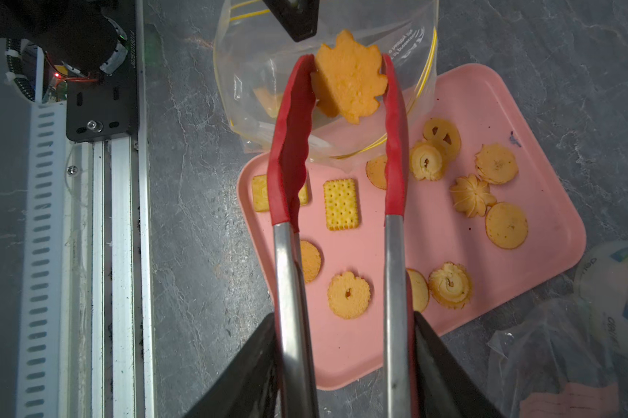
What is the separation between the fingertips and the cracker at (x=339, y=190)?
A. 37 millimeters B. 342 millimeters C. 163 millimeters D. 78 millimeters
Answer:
C.
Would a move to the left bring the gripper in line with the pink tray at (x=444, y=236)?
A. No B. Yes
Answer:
A.
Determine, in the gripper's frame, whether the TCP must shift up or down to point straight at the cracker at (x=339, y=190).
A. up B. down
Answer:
B.
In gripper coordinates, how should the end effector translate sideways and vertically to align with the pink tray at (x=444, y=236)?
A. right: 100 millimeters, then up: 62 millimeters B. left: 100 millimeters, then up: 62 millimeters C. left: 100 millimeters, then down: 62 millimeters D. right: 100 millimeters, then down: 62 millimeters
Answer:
D.
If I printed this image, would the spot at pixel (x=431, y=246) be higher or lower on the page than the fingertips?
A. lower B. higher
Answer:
B.
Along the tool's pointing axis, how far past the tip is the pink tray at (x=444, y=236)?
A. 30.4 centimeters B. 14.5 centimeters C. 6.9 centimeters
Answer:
B.
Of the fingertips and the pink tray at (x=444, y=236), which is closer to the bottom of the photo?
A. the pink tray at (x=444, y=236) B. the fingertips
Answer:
B.
